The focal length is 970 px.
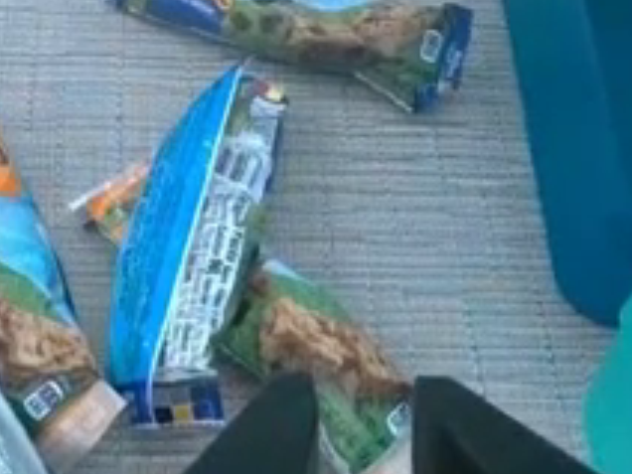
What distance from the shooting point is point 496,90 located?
0.363 metres

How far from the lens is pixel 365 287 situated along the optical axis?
31.2 centimetres

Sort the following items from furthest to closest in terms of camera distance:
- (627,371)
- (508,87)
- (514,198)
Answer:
1. (508,87)
2. (514,198)
3. (627,371)

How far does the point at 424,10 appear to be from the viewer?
1.129 ft

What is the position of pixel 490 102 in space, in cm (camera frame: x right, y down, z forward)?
(6.3, -4.8, 35.9)

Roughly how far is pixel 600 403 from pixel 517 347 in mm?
35

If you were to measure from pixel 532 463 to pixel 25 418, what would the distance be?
0.647 ft

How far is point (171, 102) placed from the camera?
340 mm

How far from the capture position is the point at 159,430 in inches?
10.92

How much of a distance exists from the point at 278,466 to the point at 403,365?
0.222 m

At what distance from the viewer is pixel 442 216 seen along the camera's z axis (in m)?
0.330

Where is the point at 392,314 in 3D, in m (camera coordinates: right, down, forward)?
(0.024, 0.025, 0.308)

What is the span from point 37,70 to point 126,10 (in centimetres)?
4.2

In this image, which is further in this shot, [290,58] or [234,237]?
[290,58]

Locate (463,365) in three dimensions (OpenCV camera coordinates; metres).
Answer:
(0.045, 0.040, 0.303)

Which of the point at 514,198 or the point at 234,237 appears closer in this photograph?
the point at 234,237

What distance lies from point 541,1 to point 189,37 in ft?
0.406

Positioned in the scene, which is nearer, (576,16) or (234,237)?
(234,237)

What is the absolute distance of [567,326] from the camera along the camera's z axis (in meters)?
0.315

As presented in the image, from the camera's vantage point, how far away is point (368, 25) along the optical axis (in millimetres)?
340

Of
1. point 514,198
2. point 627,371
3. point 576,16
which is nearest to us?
point 627,371

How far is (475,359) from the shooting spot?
30.4 centimetres

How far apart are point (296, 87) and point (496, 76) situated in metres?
0.075
